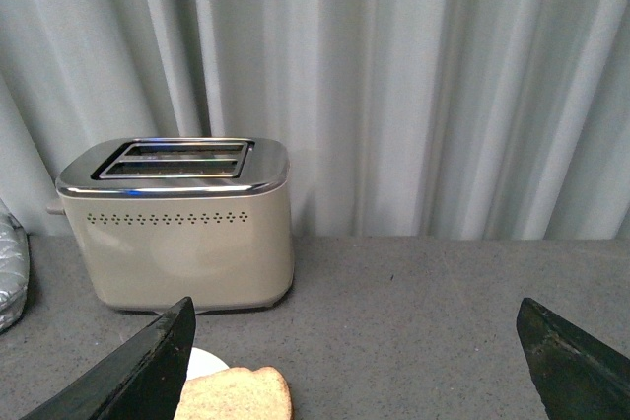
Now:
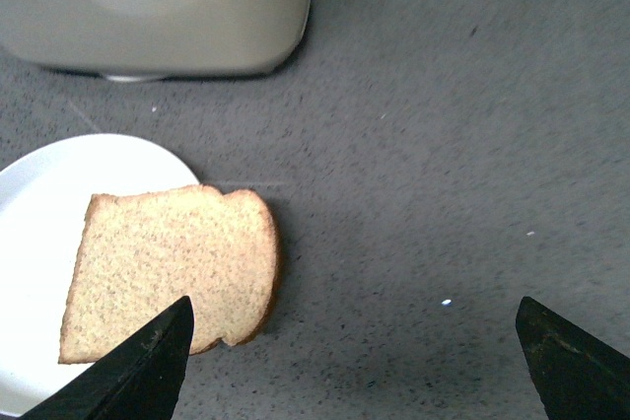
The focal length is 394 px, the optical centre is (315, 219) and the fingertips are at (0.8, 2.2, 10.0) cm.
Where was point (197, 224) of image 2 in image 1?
[235, 392]
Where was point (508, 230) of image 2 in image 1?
[437, 387]
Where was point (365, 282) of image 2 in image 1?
out of view
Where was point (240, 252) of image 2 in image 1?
[266, 405]
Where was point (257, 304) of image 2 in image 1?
out of view
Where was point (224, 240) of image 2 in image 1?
[254, 399]
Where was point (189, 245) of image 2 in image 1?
[230, 406]
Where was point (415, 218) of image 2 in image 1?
[376, 386]
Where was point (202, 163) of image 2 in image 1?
[229, 362]
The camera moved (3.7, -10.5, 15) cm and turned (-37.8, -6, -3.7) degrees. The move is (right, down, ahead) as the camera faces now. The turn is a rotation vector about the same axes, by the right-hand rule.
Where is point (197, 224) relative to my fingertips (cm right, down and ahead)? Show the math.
In image 1: (235, 392)
Lens distortion: small
Corrected for the turn = (235, 392) rotated by (37.8, 6, 3.7) degrees = (280, 116)
Shift in y = 116 - 224 = -108 px
Pixels from centre = 116 - 219 = -103 px
Depth = (focal length * move down - pixels from centre * move ahead) / shift = (394 * (-10.5) - (-103) * 15) / (-108) = (-4137 - (-1545)) / (-108) = -2592 / (-108) = 24.0 cm
Right of the camera = (x - centre x) * depth / focal length = (197 - 315) * 24.0 / 394 = -7.2 cm
Down from the camera = (y - centre y) * depth / focal length = (224 - 219) * 24.0 / 394 = 0.3 cm
Offset = (right, down, depth) - fingertips = (-7.2, 0.3, 24.0) - (0.8, 2.2, 10.0) = (-8.0, -1.9, 14.0) cm
Between the fingers? no
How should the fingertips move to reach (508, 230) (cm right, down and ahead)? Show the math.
In image 1: (437, 387)
Lens distortion: small
Corrected for the turn = (437, 387) rotated by (37.8, 6, 3.7) degrees = (474, 125)
Shift in y = 125 - 230 = -105 px
Pixels from centre = 125 - 219 = -94 px
Depth = (focal length * move down - pixels from centre * move ahead) / shift = (394 * (-10.5) - (-94) * 15) / (-105) = (-4137 - (-1410)) / (-105) = -2727 / (-105) = 26.0 cm
Right of the camera = (x - centre x) * depth / focal length = (508 - 315) * 26.0 / 394 = 12.7 cm
Down from the camera = (y - centre y) * depth / focal length = (230 - 219) * 26.0 / 394 = 0.7 cm
Offset = (right, down, depth) - fingertips = (12.7, 0.7, 26.0) - (0.8, 2.2, 10.0) = (11.9, -1.5, 16.0) cm
Between the fingers? no
